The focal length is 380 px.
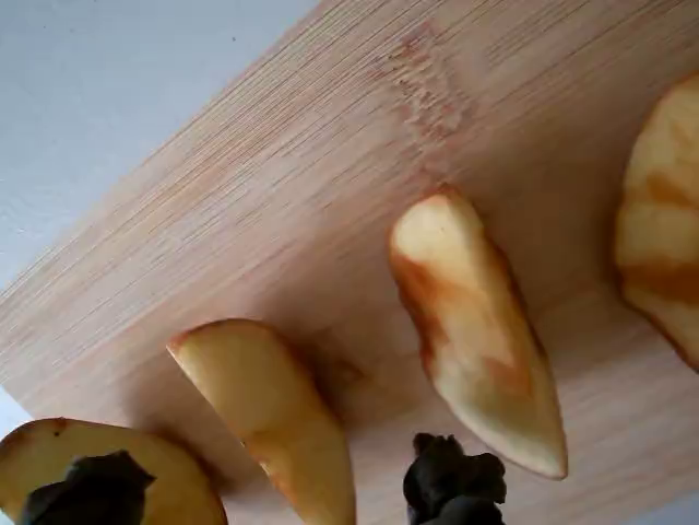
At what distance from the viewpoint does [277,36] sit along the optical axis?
97 millimetres

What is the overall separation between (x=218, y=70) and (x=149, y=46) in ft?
0.072

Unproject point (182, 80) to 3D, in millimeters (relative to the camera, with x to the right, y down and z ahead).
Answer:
(-38, -57, 105)

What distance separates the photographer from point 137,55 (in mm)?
107

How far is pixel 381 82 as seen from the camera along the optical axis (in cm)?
9.6

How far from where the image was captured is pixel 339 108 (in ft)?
0.327

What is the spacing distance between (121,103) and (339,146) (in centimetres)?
6.6

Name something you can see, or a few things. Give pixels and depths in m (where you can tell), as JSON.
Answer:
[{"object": "cutting board", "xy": [274, 209], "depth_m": 0.111}, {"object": "apple slice", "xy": [279, 420]}]

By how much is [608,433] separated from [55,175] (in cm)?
19.5

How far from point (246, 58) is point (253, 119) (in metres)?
0.015

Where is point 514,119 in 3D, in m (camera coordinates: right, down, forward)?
(0.049, -0.042, 0.095)

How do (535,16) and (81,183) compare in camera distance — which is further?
(81,183)

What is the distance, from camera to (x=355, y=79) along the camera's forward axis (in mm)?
97

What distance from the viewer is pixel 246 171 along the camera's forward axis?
0.357ft

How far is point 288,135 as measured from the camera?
0.341 feet

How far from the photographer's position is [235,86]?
0.337 ft
